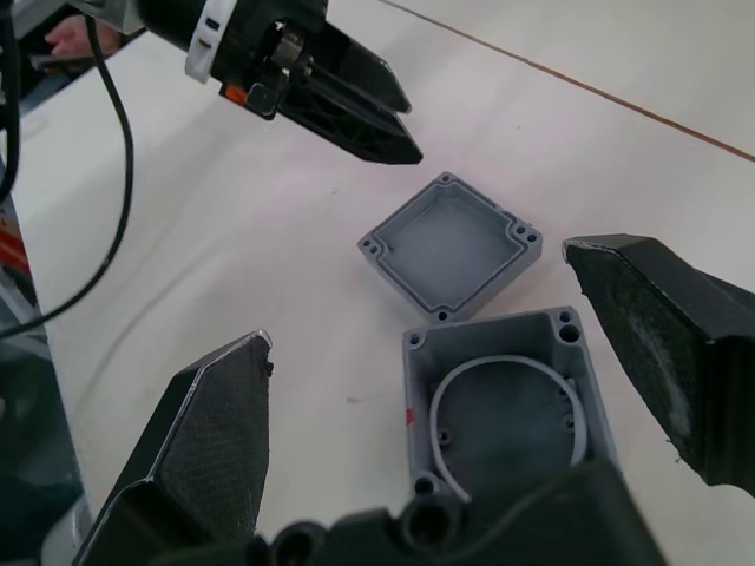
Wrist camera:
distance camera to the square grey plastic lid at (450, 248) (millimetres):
247
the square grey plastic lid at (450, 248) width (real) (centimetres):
7
